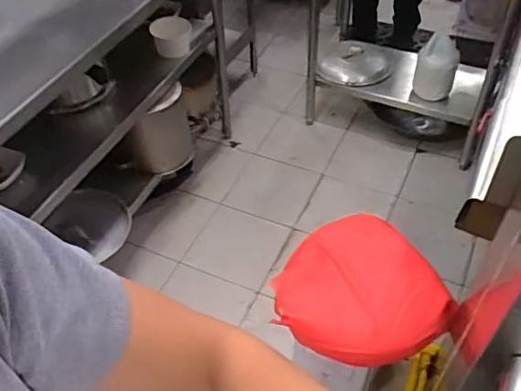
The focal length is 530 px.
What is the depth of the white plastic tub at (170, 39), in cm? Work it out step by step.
Edge pixels: (148, 30), (192, 30)
True size ~ 14.3 cm
Size in pixels = 192 - 148 = 44 px
Depth = focal length * true size / size in pixels = 530 * 14.3 / 44 = 172.2 cm
